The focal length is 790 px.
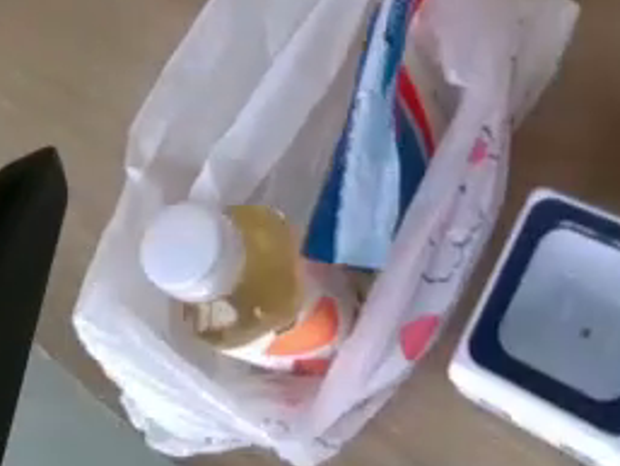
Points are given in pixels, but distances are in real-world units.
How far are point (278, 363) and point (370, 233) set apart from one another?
0.094 m

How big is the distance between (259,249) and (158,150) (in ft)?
0.611

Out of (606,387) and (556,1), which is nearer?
(606,387)

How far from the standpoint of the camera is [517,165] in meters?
0.471

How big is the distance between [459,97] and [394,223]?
8.4 cm

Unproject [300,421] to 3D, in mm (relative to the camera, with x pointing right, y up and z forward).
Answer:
(-5, -97, 412)

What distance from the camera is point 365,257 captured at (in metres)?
0.364

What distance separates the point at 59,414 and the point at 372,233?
116.6cm

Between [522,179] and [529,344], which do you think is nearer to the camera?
[529,344]

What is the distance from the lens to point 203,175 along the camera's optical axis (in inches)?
19.78

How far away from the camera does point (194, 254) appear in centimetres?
32.6

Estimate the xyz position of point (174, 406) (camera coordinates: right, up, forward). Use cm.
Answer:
(-7.2, -9.3, 42.4)

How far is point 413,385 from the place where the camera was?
1.476 feet

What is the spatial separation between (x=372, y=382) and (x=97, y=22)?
388 mm

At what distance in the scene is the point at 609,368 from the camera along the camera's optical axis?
0.366m

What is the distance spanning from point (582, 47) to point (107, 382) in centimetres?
36.9

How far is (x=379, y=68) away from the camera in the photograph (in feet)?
1.169

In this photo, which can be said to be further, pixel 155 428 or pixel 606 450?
pixel 155 428

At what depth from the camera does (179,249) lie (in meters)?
0.327

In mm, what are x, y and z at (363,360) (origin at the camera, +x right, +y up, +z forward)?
(27, -65, 406)

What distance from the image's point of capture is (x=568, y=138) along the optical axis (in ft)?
1.526
